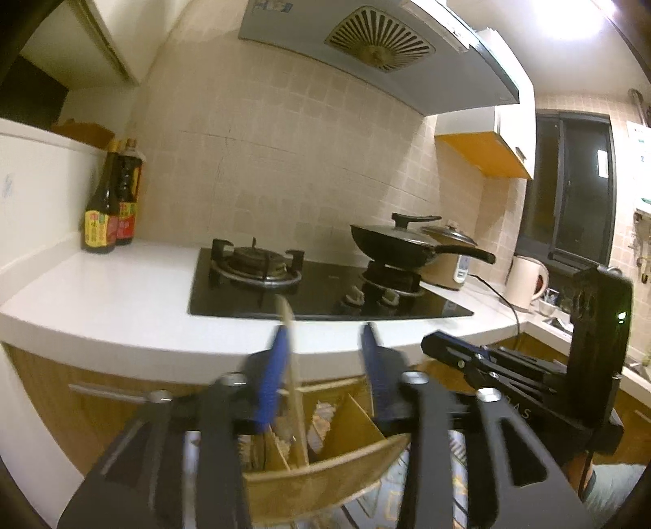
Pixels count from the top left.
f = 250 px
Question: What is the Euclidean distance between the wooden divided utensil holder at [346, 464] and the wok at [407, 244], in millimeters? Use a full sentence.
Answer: The straight-line distance between the wooden divided utensil holder at [346, 464] and the wok at [407, 244] is 558 mm.

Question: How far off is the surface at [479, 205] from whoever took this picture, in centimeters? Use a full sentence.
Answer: The depth of the surface at [479, 205] is 126.8 cm.

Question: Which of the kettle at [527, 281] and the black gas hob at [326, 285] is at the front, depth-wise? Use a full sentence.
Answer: Of the kettle at [527, 281] and the black gas hob at [326, 285], the camera is closer to the black gas hob.

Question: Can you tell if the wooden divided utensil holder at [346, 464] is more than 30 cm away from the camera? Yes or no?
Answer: No.

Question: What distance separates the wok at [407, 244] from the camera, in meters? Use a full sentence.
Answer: Seen from the camera, the wok at [407, 244] lies at a depth of 0.614 m.

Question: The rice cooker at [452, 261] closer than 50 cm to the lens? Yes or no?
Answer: No.

